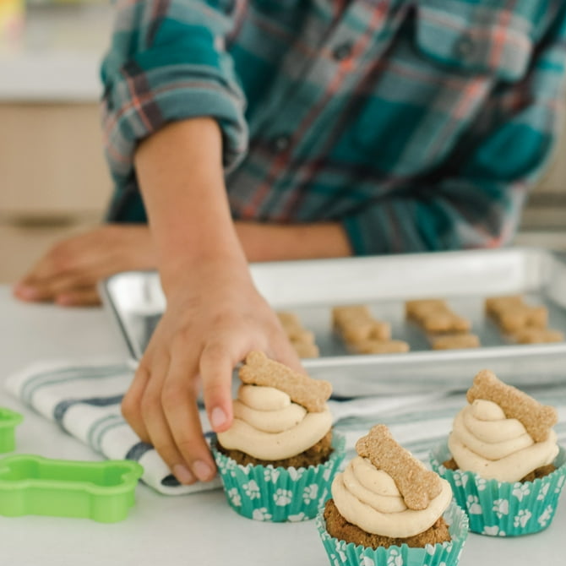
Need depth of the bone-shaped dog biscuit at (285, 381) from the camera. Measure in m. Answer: 0.863
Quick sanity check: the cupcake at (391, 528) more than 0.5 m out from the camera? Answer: Yes
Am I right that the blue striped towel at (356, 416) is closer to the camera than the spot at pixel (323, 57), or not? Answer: Yes
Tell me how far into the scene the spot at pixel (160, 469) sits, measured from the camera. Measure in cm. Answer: 88.4
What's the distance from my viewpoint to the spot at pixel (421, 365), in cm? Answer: 98.5
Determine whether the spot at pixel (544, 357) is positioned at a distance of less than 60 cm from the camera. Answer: No
